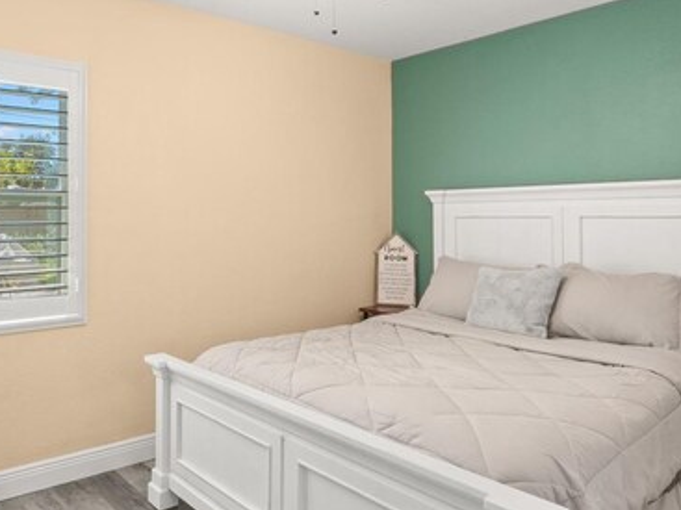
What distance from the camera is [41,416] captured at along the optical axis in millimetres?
2902

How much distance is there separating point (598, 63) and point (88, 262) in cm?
313

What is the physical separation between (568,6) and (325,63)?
5.05ft

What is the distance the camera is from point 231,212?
12.2 feet

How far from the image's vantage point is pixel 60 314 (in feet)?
9.69

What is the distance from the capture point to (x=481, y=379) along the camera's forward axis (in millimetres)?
2471

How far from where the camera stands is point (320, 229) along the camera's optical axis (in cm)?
429

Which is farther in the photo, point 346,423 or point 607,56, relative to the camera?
point 607,56

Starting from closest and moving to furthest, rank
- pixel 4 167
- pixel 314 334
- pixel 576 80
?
pixel 4 167 → pixel 314 334 → pixel 576 80

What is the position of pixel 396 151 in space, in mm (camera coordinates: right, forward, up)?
(415, 4786, 821)

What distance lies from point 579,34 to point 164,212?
269 centimetres

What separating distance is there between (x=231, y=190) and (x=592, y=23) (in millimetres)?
2354

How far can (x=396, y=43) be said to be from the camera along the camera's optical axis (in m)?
4.28

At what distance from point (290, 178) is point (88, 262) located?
154 centimetres

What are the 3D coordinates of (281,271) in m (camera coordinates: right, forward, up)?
(-0.41, 4.04, -0.11)

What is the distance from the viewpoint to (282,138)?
4007mm

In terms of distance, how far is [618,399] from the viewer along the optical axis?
93.0 inches

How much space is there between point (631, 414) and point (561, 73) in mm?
2340

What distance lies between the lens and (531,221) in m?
4.01

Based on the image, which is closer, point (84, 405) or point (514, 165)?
point (84, 405)

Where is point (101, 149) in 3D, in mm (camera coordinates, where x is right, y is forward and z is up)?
(-1288, 3048, 569)

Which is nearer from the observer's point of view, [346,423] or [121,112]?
[346,423]

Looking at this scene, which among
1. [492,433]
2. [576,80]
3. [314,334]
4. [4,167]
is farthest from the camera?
[576,80]
